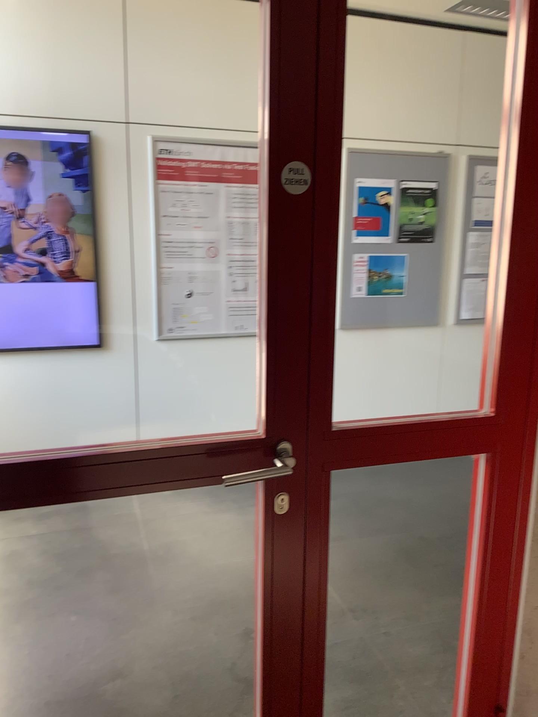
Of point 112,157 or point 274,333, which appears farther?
point 112,157

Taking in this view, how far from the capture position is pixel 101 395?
375 cm

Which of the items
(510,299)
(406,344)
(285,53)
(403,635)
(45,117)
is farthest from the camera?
(406,344)

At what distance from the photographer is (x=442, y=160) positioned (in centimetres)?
423

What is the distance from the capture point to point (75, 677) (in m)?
2.07

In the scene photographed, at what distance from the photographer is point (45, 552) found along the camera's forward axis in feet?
9.46

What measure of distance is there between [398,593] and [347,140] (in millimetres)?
2834

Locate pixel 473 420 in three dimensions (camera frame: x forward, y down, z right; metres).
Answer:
(1.37, 0.15, 0.46)

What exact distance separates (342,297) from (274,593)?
308 cm

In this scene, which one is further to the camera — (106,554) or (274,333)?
(106,554)

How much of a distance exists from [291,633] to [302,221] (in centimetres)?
89

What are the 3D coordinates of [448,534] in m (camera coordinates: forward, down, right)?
(3.11, 0.93, 0.92)

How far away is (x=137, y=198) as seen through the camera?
11.8 ft

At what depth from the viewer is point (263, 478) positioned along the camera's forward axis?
125 cm

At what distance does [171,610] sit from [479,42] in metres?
4.07

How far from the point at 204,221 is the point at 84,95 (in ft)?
3.20

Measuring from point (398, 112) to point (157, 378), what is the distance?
240cm

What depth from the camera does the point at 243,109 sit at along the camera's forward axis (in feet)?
12.2

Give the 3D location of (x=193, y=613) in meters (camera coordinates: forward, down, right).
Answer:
(2.42, 1.04, -0.31)

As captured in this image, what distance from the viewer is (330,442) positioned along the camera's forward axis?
4.19ft

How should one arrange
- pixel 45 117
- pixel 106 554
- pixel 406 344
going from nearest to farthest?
1. pixel 106 554
2. pixel 45 117
3. pixel 406 344

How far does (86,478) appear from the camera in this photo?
3.65 feet

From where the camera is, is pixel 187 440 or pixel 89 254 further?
pixel 89 254
